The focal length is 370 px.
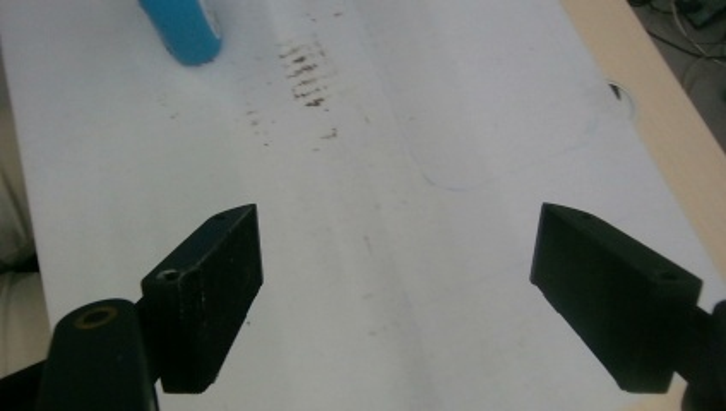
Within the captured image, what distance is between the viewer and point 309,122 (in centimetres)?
31.6

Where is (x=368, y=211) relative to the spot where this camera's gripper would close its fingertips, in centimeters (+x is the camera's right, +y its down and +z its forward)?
(-0.3, -0.1, 18.8)

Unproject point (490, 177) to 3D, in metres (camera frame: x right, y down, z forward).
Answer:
(0.108, -0.024, 0.315)

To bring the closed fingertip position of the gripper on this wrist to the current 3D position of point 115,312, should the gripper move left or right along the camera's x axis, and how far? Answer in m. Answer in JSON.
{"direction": "left", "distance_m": 0.052}

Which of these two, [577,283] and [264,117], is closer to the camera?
[577,283]

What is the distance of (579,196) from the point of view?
0.316 metres

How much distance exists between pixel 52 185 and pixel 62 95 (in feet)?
0.263

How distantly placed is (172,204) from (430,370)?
23.6 centimetres

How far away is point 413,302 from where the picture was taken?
11.23 inches

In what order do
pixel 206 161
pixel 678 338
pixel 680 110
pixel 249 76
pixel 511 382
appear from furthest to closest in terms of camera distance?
pixel 680 110 > pixel 249 76 > pixel 206 161 > pixel 511 382 > pixel 678 338

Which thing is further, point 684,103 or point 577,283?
point 684,103

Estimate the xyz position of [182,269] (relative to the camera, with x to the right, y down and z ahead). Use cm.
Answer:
(-3.3, 1.2, 6.7)

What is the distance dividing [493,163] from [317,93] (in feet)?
0.537

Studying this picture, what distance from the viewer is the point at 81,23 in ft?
1.077

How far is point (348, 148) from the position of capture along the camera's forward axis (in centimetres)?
31.3

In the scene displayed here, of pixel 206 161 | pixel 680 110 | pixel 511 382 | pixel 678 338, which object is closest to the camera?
pixel 678 338

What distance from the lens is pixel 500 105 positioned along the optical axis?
332 mm

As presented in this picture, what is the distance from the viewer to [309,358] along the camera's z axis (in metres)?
0.271

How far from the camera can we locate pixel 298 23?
1.118ft

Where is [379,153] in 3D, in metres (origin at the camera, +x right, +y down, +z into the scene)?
(0.014, -0.043, 0.313)

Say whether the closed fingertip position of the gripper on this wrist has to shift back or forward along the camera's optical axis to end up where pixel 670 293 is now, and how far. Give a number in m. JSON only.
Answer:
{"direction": "back", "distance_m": 0.049}

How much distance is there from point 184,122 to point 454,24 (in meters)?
0.261

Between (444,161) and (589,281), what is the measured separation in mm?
242

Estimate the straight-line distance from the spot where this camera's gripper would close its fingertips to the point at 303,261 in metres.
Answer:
0.187

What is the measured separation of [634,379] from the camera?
0.070 meters

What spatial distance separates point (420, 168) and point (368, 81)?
0.092m

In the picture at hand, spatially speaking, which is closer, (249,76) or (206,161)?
(206,161)
